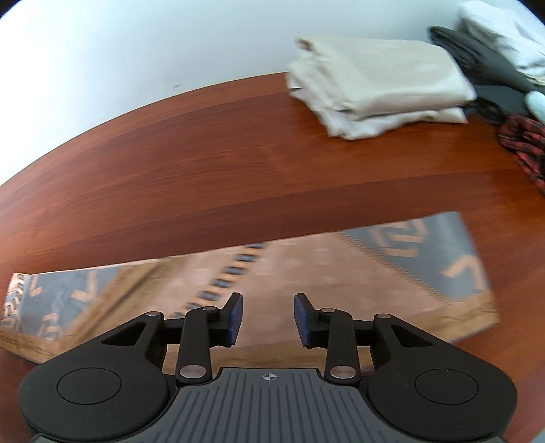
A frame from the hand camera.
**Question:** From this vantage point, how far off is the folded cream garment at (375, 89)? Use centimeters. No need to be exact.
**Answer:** 28 cm

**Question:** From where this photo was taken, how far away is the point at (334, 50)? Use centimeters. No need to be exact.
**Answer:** 29 cm

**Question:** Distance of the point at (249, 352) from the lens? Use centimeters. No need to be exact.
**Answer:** 19 cm

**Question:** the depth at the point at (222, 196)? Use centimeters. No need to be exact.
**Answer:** 29 cm

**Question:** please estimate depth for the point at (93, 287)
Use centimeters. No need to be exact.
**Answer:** 24 cm

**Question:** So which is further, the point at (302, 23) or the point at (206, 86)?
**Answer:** the point at (206, 86)

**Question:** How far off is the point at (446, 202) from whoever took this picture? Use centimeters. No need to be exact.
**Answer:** 25 cm

